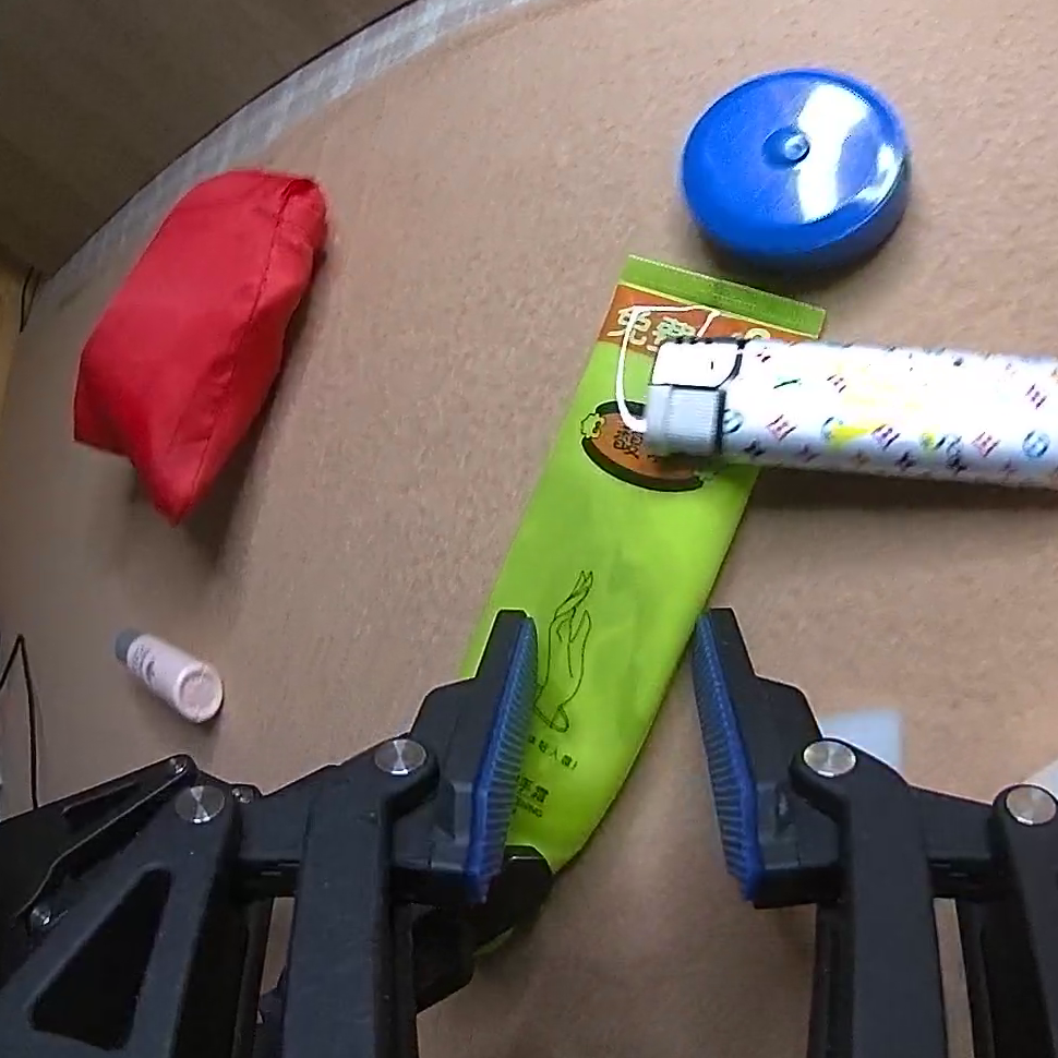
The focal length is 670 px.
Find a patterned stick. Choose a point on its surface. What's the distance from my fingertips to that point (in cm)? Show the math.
Where the fingertips would meet: pixel (617, 642), depth ≈ 12.9 cm
Patterned stick: pixel (926, 416), depth ≈ 10.4 cm
Ahead = object depth - fingertip depth = 10.4 - 12.9 = -2.5 cm
Right of the fingertips ≈ 5.2 cm
Down from the fingertips ≈ -4.3 cm
Total distance = √(ahead² + right² + down²) = √((-2.5)² + 5.2² + (-4.3)²) = 7.2 cm
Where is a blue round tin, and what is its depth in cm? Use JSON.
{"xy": [795, 181], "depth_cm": 12.4}
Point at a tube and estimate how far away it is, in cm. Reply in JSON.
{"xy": [610, 563], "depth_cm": 12.4}
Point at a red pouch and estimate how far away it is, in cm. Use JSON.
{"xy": [206, 345], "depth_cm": 17.8}
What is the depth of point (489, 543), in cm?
15.6
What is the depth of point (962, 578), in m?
0.108
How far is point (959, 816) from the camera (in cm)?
6.7
